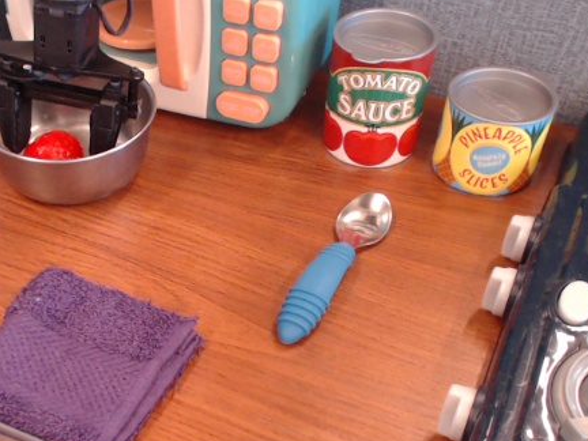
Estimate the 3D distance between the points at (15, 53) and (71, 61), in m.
0.038
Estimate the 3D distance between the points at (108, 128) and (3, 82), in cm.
7.0
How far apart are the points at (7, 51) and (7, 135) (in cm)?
5.4
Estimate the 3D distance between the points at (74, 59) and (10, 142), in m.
0.077
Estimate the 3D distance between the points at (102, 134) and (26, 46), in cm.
7.1
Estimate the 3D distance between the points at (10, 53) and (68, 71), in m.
0.039
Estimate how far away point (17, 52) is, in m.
0.507
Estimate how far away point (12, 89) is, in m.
0.510
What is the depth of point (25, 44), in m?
0.517
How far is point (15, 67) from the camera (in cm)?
51.7
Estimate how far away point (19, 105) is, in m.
0.528
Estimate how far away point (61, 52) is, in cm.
49.2
